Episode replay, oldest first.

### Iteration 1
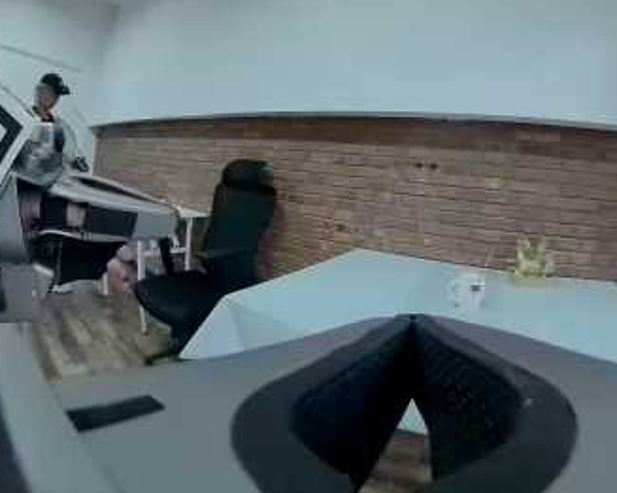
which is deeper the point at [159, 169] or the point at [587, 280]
point at [159, 169]

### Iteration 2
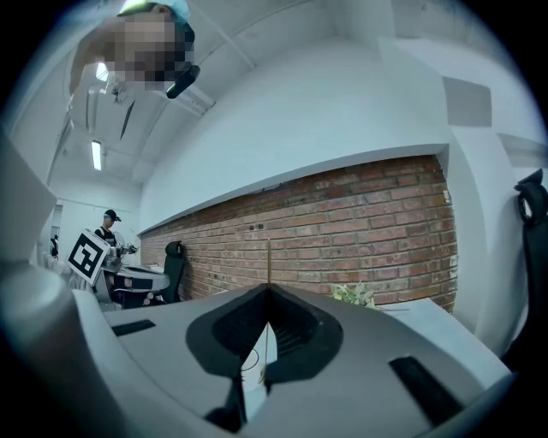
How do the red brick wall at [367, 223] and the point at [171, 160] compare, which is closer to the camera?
red brick wall at [367, 223]

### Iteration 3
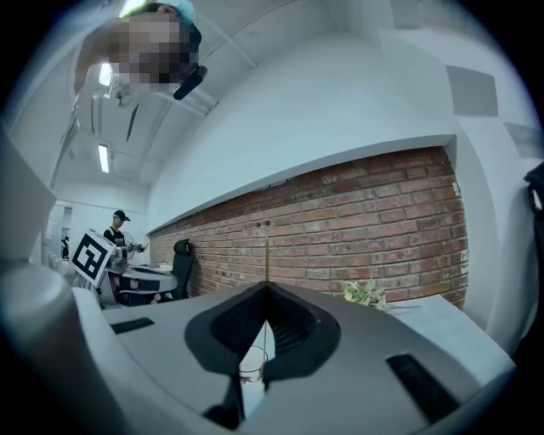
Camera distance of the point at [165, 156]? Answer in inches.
91.4
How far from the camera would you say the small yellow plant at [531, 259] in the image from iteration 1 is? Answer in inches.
33.4
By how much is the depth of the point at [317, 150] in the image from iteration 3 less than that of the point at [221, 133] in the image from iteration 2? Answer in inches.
17.5
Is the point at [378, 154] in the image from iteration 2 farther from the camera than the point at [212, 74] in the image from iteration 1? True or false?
false
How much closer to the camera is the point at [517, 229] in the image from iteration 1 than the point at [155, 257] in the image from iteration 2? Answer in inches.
33.5
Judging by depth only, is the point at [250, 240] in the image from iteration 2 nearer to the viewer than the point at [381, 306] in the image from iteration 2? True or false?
false
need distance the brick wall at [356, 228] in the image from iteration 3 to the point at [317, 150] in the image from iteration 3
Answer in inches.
15.6
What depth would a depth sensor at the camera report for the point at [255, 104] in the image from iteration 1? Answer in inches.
62.7
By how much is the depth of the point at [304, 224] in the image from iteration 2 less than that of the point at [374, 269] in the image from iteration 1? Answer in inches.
17.8
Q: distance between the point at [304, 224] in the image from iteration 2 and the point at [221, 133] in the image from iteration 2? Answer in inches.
40.7
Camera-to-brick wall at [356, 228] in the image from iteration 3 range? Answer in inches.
20.5
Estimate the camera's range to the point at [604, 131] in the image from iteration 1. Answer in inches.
26.8
